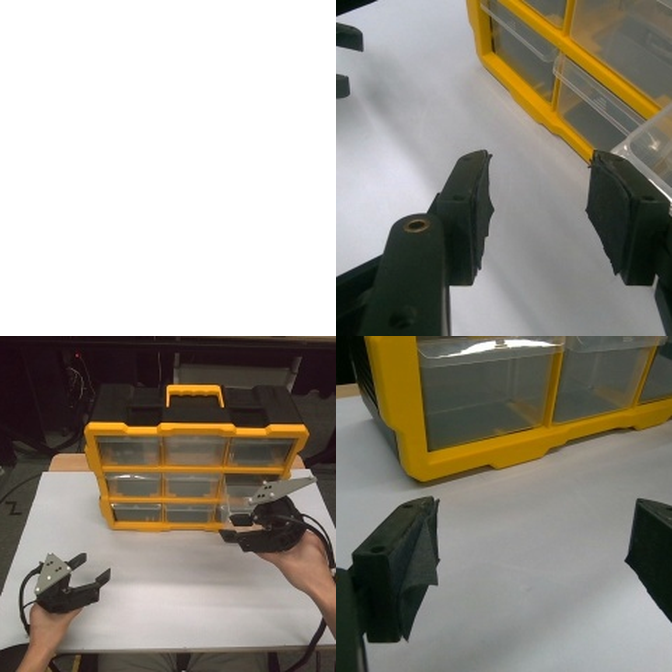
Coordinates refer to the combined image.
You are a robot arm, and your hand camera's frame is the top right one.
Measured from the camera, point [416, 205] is 31 cm away.
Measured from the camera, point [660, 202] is 7 cm away.
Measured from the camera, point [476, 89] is 38 cm away.
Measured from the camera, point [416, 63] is 41 cm away.
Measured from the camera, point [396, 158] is 34 cm away.
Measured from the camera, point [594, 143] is 30 cm away.
